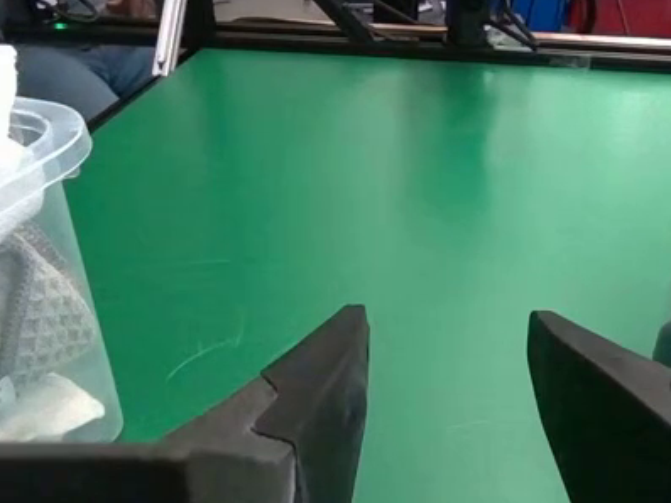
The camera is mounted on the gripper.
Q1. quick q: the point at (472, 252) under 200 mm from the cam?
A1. No

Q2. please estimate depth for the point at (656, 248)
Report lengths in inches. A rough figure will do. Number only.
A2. 15

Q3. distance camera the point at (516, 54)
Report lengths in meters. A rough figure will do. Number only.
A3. 0.70

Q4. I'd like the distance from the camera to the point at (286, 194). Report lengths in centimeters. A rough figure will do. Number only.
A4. 44

